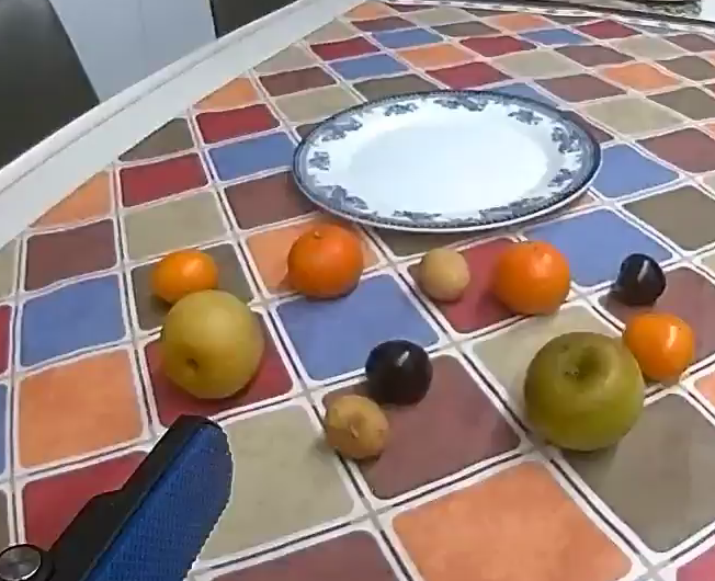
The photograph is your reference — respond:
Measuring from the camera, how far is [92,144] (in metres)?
0.579

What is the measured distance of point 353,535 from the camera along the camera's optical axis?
251mm

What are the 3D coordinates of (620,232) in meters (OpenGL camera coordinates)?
(0.160, 0.034, -0.391)

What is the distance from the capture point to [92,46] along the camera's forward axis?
1193 millimetres

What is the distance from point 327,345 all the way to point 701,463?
18.5 cm

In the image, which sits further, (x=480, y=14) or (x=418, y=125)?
(x=480, y=14)

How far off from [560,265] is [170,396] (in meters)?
0.204

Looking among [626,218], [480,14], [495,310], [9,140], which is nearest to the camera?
[495,310]

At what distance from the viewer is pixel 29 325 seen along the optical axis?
1.228 feet

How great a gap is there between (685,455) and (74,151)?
54.1 centimetres

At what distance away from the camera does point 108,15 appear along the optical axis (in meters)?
1.200

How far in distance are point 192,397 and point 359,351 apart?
0.281ft

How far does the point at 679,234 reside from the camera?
382 mm

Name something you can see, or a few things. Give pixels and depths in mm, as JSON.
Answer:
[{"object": "checkered tablecloth", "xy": [588, 561], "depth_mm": 226}, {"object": "green apple", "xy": [585, 391], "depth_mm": 243}, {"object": "yellow pear", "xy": [212, 344], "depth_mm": 299}]

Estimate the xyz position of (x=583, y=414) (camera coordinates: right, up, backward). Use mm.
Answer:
(83, -48, -242)

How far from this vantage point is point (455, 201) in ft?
1.424

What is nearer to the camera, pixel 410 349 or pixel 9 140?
pixel 410 349

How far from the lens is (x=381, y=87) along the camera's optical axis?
61.9 centimetres
